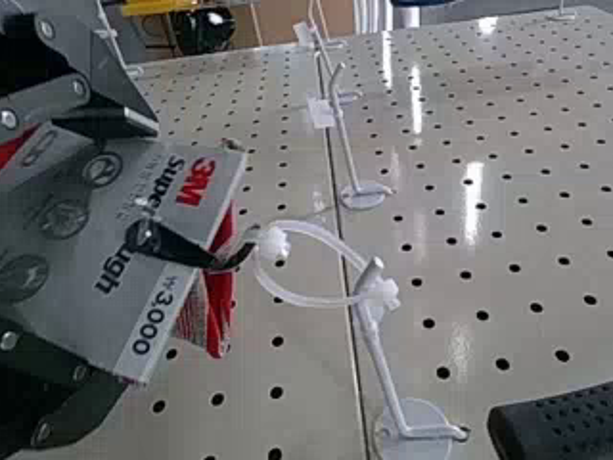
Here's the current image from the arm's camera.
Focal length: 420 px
Q1. If you measured from the camera, how much farther would point 391,250 be than point 326,330?
A1. 3.5 cm

Q2. Is distance camera to the white hook @ 384,365 smaller than 8 cm? True or false?
A2. false

Q3. Roughly how far is point 447,230 from the white hook @ 384,365 in the actual scene?
A3. 14.5 cm

Q4. nearer the camera? point 531,98 or point 594,142
A4. point 594,142

Q5. how far is it point 531,98 to point 589,344
A5. 27.5 cm

Q6. point 447,230 further than 57 cm from cam
True or false?
A6. false

Q7. How far from the camera would you say point 589,344 is?
A7. 19.2 cm

